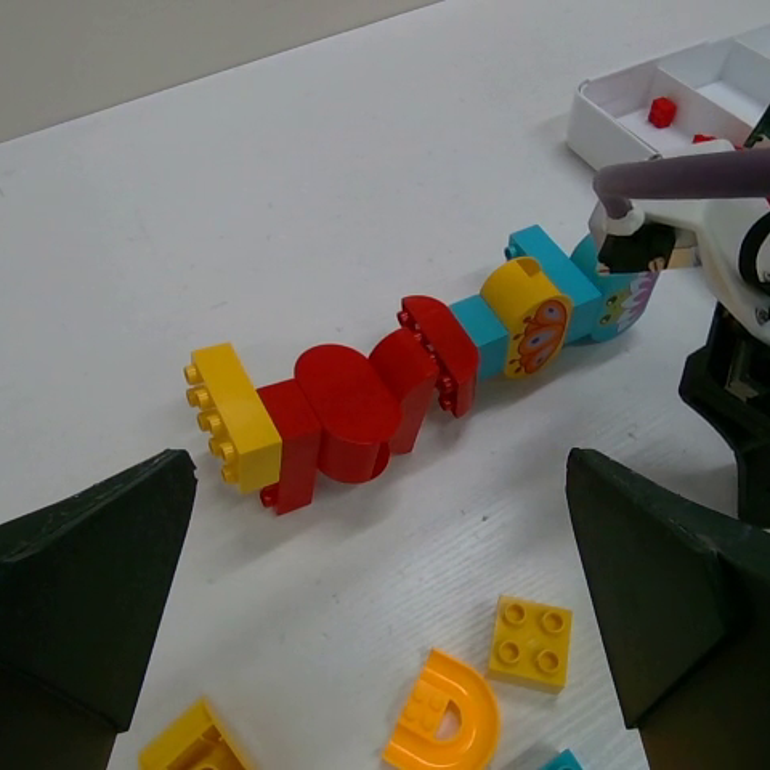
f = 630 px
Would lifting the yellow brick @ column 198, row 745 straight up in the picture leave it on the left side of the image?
yes

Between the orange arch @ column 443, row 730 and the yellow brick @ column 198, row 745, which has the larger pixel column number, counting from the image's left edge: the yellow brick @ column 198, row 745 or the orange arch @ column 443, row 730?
the orange arch

